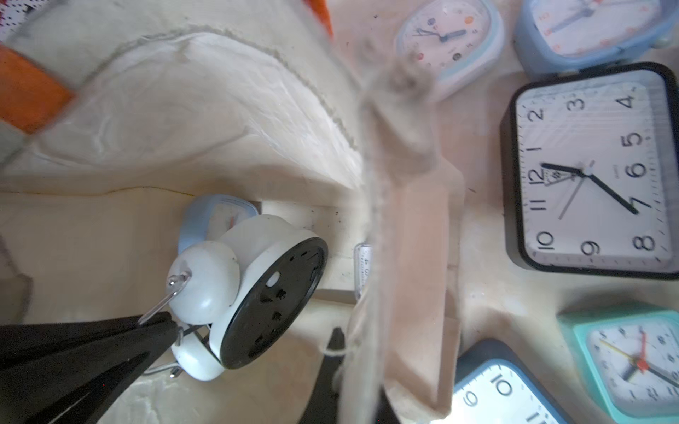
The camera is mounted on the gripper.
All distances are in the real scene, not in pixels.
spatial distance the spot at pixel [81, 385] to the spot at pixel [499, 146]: 33.3 cm
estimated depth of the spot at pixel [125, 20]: 9.7 cm
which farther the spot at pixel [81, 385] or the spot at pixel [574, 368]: the spot at pixel [574, 368]
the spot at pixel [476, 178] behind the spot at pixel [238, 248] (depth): 6.9 cm
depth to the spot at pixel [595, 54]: 19.3 cm
